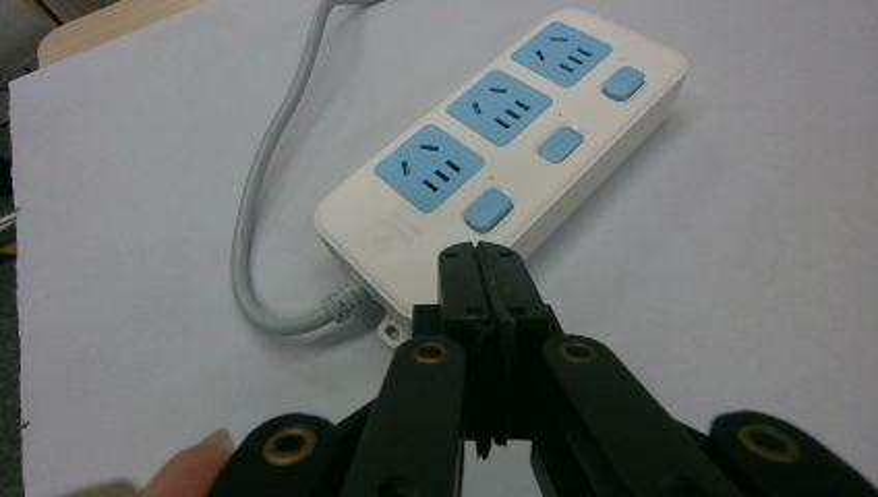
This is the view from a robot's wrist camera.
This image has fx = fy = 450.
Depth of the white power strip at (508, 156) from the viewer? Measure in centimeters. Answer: 18.0
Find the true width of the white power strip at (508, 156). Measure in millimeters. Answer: 75
